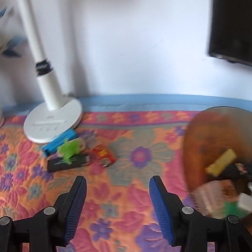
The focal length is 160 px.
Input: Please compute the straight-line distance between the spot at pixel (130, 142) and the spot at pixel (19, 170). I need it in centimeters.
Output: 23.1 cm
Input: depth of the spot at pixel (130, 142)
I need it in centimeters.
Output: 30.3 cm
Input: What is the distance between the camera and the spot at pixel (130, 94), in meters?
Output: 0.444 m
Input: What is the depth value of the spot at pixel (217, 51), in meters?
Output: 0.253 m
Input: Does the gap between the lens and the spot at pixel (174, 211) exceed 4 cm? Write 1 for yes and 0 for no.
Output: 1
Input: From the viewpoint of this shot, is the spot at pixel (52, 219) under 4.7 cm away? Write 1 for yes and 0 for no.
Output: 0
